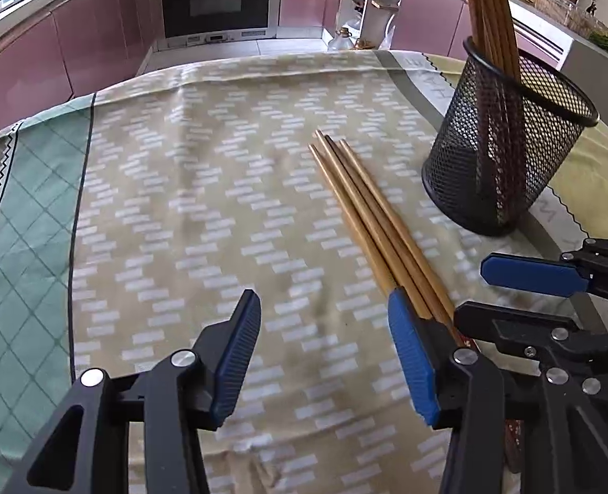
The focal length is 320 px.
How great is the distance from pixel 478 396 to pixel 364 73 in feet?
0.94

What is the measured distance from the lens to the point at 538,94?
10.2cm

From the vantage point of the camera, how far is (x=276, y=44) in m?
1.94

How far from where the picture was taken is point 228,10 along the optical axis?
1744 millimetres

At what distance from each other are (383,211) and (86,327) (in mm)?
172

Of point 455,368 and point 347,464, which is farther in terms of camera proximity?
point 347,464

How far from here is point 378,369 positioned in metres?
0.13

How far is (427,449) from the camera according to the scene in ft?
0.37

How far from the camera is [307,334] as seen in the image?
0.462 feet

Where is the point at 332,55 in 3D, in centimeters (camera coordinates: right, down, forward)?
(2.6, -18.0, 26.7)

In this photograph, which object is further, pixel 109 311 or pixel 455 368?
pixel 109 311

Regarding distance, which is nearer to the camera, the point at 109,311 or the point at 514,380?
the point at 514,380

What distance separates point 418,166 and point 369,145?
38 mm

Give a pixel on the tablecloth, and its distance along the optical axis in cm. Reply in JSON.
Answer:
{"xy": [227, 199], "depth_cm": 18.0}

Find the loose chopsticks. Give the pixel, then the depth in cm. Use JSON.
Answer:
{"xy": [364, 210], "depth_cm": 17.8}

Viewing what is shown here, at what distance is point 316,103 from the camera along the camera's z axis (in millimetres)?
243

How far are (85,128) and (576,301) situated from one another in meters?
0.38

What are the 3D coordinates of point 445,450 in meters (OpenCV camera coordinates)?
(0.059, 0.091, 0.111)

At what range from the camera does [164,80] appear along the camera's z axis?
0.746 feet
